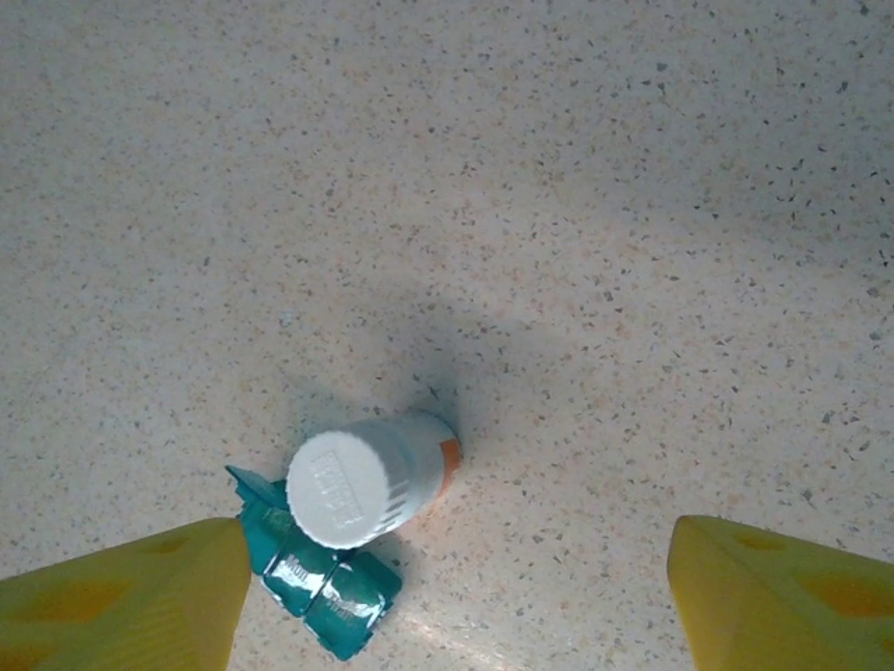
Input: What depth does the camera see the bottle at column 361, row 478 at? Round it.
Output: Somewhere near 18 cm.
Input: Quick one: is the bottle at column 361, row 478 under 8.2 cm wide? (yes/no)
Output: yes
